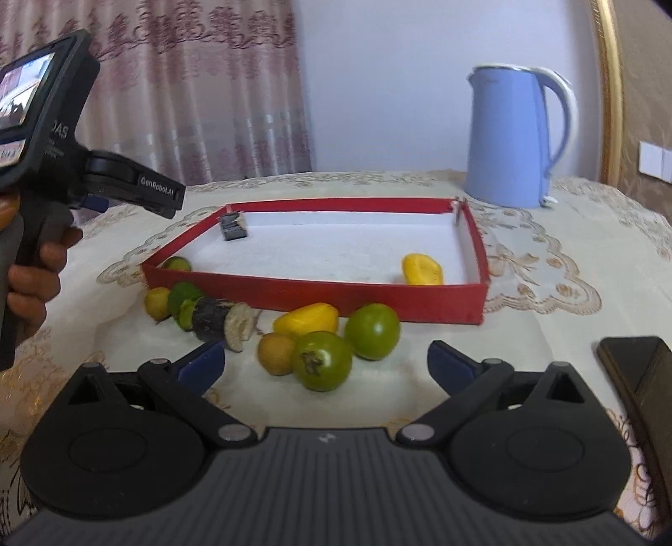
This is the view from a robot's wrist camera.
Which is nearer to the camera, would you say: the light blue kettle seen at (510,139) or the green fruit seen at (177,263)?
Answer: The green fruit
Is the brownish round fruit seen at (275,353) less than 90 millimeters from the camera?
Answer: No
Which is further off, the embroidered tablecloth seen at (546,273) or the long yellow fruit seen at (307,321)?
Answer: The embroidered tablecloth
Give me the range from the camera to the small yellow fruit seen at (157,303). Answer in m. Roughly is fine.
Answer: 0.24 meters
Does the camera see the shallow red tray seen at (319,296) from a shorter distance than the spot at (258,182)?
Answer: Yes
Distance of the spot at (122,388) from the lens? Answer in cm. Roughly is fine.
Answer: 7 centimeters
